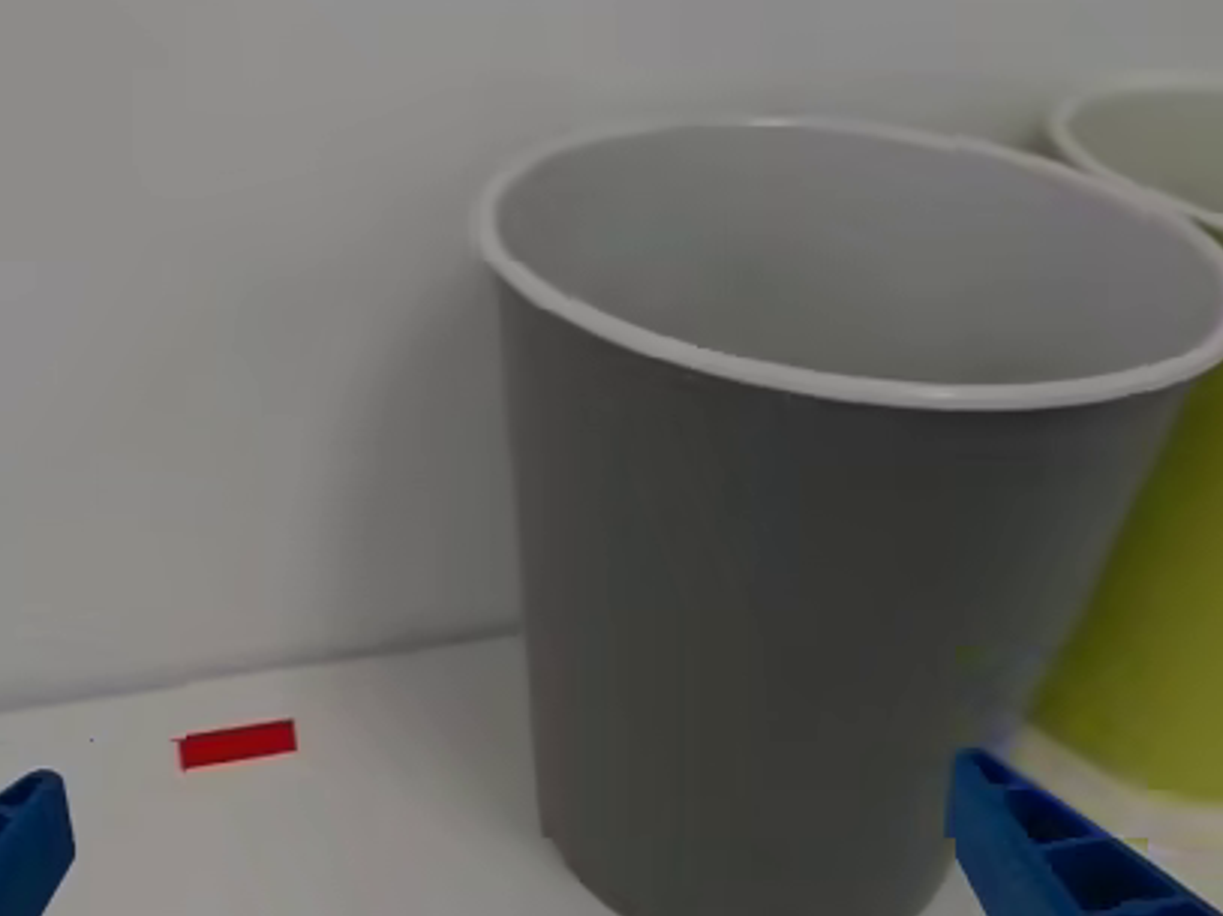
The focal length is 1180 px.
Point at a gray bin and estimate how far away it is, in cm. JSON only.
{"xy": [806, 605], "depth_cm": 29.7}
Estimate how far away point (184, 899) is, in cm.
40.8
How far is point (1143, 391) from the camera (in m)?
0.258
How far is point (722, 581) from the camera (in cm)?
29.9
